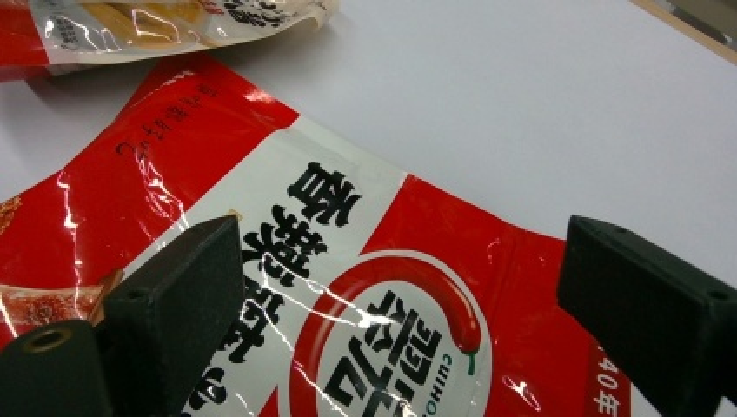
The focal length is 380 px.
Prompt: How far into the scene is the surface at [119, 240], counting from the camera (metres)? Tell me briefly.
Response: 0.115 m or so.

Prompt: Can you tell how far the bag seen at [383, 287] is from the camera (metres)? Tell me briefly.
Response: Close to 0.139 m.

Prompt: Give me the depth of the surface at [167, 198]. Answer in metres. Tell me briefly.
Response: Roughly 0.126 m.

